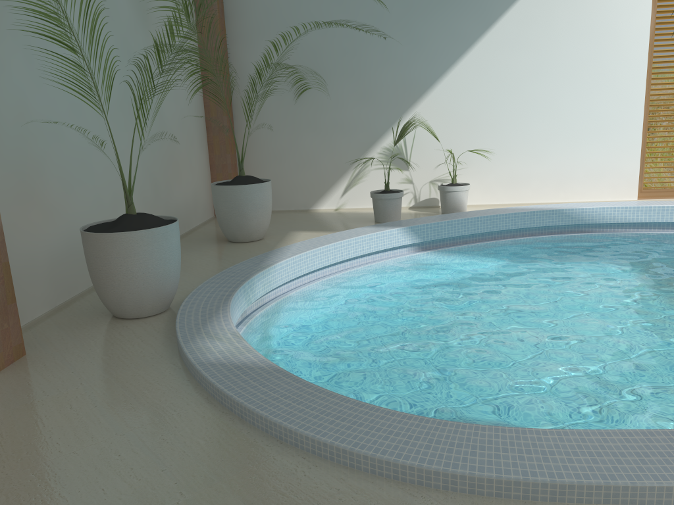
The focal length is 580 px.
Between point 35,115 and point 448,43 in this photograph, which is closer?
point 35,115

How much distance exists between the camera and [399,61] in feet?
25.2

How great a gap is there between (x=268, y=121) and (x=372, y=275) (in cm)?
326

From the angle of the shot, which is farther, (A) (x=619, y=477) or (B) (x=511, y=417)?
(B) (x=511, y=417)

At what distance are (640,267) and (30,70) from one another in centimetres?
551

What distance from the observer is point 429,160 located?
26.0ft

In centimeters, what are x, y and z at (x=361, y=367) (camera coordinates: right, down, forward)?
(16, 74, 374)

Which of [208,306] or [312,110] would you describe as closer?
[208,306]

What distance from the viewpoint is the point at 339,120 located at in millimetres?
7923

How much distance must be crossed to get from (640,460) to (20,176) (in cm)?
396

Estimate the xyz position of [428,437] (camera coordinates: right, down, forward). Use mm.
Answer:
(361, 728, 2294)

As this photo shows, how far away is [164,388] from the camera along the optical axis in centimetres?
300

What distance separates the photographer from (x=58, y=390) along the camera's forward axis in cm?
303

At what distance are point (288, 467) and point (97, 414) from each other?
1064 millimetres

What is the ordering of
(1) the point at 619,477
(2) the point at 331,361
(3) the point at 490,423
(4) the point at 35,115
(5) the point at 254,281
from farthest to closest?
(5) the point at 254,281 > (4) the point at 35,115 > (2) the point at 331,361 > (3) the point at 490,423 > (1) the point at 619,477

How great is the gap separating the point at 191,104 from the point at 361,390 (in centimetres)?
507

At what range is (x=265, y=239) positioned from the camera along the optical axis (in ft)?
21.4

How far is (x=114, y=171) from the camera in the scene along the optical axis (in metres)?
5.30

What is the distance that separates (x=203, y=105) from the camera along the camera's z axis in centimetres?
774

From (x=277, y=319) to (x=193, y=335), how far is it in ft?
4.16

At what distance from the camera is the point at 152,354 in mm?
3442

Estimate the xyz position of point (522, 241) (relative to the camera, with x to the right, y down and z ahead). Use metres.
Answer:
(2.21, -0.13, 6.95)

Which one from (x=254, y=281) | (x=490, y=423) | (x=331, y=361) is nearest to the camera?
(x=490, y=423)
